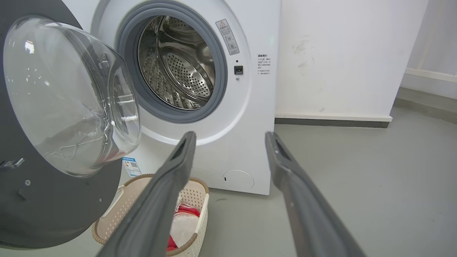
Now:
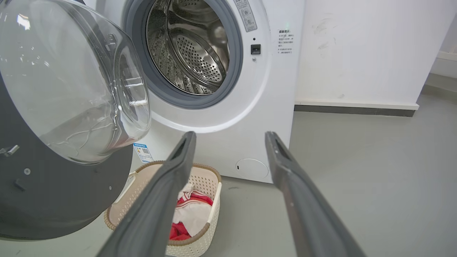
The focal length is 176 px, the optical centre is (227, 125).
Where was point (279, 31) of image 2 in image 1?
[258, 55]
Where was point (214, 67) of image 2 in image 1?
[202, 83]
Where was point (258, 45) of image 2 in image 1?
[241, 67]
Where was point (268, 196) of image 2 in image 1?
[254, 207]
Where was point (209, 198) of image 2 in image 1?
[197, 211]
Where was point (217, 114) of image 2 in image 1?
[205, 128]
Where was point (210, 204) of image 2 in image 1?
[198, 215]
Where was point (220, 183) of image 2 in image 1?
[207, 194]
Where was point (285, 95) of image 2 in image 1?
[266, 110]
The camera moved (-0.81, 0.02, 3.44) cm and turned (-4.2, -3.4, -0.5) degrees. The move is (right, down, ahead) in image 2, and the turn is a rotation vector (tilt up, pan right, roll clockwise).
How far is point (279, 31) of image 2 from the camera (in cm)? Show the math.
Same point in image 1: (258, 55)
Lens distortion: small
With the camera's turn undone = (258, 55) rotated by (4.2, 3.4, 0.5) degrees = (271, 39)
Parallax in x = 271 - 279 = -8 px, too small to triangulate
Depth ≈ 36.0 cm
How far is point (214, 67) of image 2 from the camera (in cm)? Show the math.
Same point in image 1: (202, 83)
Lens distortion: small
With the camera's turn undone = (202, 83) rotated by (4.2, 3.4, 0.5) degrees = (213, 69)
Parallax in y = 69 - 67 = 2 px, too small to triangulate
Depth ≈ 85.6 cm
